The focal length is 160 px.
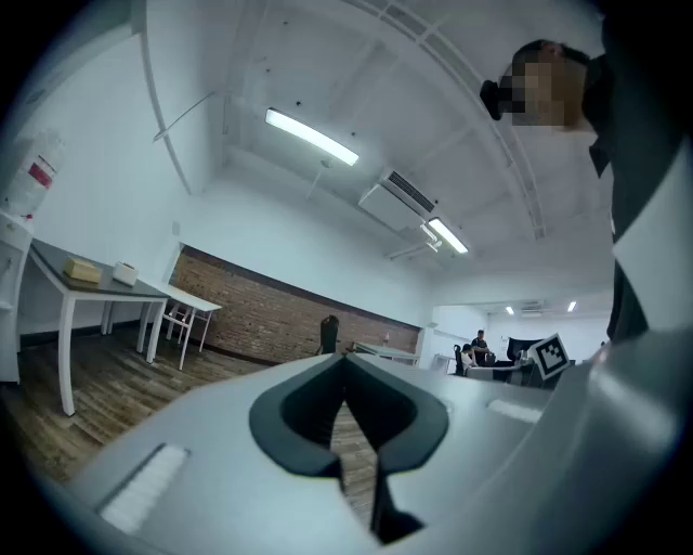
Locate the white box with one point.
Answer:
(128, 273)

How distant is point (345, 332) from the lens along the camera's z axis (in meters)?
2.752

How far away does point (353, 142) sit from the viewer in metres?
1.777

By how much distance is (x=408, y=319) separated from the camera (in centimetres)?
338.1

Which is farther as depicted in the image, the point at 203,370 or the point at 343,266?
the point at 343,266

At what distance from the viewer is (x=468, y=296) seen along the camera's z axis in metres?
2.820

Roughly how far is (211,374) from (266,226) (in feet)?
6.699

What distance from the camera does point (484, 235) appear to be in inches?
98.85

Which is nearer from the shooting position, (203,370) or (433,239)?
(203,370)

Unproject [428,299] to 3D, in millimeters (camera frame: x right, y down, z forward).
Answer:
(2073, 569, 3698)

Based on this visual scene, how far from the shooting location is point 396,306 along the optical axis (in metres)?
3.252

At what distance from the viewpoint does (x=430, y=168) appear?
1.814 meters

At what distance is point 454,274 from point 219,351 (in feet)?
15.015

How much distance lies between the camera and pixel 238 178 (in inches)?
82.95

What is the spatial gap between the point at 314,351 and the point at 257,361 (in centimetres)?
89.5

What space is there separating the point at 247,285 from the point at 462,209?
3.530m

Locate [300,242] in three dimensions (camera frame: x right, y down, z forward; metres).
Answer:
(-0.659, -0.532, 2.486)

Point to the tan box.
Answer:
(81,271)
